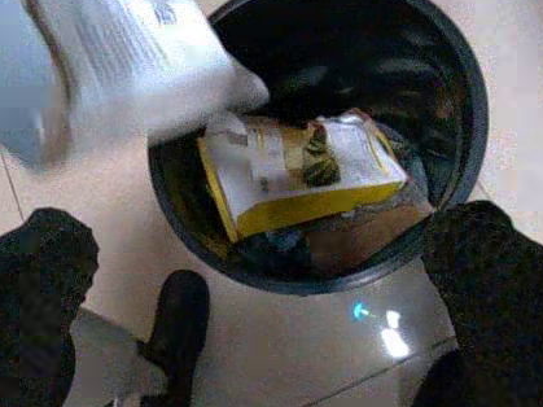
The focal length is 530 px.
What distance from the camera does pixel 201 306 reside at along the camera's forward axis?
63.3 cm

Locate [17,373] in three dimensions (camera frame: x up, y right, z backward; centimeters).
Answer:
(-2.4, -3.5, -7.1)

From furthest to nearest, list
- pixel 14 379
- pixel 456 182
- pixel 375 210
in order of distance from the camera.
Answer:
1. pixel 375 210
2. pixel 456 182
3. pixel 14 379

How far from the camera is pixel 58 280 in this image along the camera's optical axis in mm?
86

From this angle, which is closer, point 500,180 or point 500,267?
point 500,267

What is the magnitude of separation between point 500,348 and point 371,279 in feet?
0.97

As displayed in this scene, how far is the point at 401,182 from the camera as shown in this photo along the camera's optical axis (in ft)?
1.77

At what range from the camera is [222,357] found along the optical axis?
639 millimetres

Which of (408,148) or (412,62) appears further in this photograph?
(408,148)

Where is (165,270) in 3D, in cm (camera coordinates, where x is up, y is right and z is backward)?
(-8.6, -13.8, -67.4)

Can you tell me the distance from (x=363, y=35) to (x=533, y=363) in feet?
1.48

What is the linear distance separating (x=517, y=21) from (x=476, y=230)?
0.62 meters

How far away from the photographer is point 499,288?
3.28 inches

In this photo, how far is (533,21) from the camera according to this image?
2.027ft

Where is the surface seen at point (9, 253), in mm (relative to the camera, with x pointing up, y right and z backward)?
(-8, -40, -77)

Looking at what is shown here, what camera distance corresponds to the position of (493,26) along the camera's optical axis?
63.0 centimetres

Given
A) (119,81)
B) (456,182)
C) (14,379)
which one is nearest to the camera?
(14,379)

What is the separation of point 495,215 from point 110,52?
0.499 ft

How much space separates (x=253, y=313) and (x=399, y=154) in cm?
25.2

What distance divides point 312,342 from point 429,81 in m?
0.32

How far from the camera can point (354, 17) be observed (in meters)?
0.46

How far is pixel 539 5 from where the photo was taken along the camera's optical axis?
2.031 feet
